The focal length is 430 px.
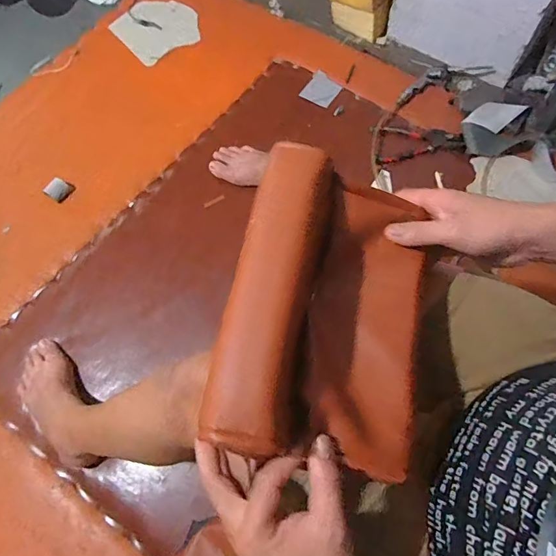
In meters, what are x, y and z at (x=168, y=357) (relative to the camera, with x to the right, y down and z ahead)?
(-0.201, 0.145, 0.801)

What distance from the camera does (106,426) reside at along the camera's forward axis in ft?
1.81

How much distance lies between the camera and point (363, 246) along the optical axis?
0.42 metres

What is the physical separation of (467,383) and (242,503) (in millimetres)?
270

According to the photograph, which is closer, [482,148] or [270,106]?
[482,148]

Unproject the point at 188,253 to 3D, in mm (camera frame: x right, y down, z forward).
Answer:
(-181, -49, 870)

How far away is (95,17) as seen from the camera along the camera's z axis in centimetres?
117.8

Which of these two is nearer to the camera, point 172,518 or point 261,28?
point 172,518

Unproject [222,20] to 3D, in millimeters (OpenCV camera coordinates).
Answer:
(-147, -676, 1122)

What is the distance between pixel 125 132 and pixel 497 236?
3.035 feet

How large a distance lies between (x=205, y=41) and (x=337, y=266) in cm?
95.4

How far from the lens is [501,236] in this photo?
0.39 meters

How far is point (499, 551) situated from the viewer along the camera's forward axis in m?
0.32

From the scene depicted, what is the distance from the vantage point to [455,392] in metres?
0.49

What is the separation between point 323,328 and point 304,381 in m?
0.05

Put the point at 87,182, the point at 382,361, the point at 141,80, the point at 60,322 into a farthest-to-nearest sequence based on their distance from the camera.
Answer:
the point at 141,80, the point at 87,182, the point at 60,322, the point at 382,361

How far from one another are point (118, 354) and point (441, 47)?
0.97 meters

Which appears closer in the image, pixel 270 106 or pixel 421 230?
pixel 421 230

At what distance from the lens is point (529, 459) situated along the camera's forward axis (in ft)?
1.10

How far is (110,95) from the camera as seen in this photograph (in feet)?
3.52

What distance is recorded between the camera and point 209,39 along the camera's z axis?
110.8 centimetres

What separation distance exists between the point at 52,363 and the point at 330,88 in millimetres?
830

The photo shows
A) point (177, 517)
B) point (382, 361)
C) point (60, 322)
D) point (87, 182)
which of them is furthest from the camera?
point (87, 182)
